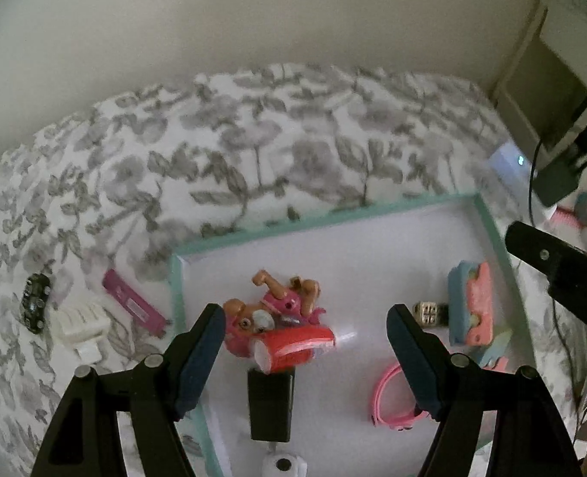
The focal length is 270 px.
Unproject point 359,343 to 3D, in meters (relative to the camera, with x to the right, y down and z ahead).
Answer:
(0.052, 0.082, 0.193)

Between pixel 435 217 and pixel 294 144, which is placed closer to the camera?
pixel 435 217

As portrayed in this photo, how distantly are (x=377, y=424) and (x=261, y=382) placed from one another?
9.7 centimetres

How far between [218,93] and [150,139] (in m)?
0.109

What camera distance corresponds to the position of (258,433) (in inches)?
5.37

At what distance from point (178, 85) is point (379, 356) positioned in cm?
43.0

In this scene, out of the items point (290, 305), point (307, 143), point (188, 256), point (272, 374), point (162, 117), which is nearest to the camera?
point (272, 374)

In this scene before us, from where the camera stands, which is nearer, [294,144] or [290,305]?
[290,305]

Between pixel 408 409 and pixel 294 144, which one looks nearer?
pixel 408 409

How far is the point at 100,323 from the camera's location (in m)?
0.177

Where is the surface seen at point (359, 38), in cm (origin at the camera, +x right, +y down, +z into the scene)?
(10.4, -32.8, 33.3)

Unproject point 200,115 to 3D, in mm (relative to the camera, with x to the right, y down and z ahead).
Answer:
(-118, -154, 294)

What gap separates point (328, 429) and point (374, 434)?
3.8 centimetres

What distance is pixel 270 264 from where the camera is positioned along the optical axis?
21.7cm

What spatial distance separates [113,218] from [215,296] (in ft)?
0.494

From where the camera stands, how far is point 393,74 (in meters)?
0.335

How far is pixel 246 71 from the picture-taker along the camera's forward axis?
1.086ft

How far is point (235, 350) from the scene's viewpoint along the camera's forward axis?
6.51 inches

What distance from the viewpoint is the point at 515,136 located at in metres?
0.345

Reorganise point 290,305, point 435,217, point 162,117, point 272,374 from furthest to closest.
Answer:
point 162,117 > point 435,217 > point 290,305 > point 272,374

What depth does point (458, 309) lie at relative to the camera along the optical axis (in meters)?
0.170

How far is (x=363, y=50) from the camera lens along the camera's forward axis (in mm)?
354

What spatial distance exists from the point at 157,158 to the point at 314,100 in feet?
0.667
